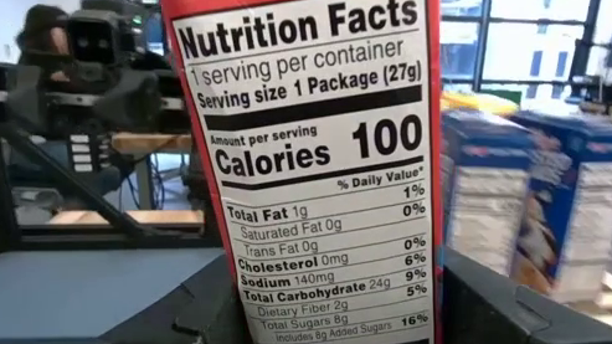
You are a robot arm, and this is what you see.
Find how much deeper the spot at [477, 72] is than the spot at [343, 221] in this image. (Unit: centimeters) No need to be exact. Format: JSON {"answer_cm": 437}
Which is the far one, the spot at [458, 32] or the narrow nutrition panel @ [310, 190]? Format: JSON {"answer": "spot at [458, 32]"}
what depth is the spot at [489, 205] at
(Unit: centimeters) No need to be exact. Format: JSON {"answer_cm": 22}
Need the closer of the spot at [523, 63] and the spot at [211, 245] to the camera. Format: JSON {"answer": "spot at [211, 245]"}
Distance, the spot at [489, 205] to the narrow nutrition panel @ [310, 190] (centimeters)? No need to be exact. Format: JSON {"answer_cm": 19}
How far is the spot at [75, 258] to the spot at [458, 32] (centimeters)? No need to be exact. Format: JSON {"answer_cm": 453}
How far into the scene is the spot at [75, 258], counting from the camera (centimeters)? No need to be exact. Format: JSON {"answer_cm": 68}
